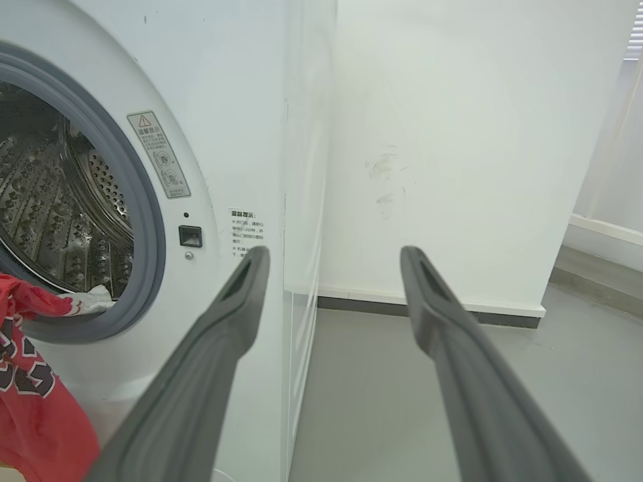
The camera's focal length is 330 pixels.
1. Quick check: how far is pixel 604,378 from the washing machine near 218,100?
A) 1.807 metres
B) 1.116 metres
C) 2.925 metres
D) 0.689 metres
B)
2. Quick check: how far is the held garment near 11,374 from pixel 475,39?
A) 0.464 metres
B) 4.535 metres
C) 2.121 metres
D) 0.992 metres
D)
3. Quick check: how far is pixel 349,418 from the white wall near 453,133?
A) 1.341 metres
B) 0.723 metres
B)
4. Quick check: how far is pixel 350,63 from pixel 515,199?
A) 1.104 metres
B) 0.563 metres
B)
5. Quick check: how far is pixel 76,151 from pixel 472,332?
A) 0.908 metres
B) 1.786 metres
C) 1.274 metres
A)
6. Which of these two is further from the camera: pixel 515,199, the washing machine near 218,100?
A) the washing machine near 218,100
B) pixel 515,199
B)
